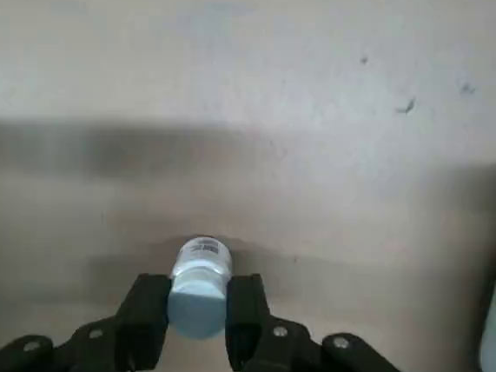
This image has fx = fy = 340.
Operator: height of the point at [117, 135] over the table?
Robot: Its height is 0.0 inches.
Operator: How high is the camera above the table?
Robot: The camera is at 7.7 inches.
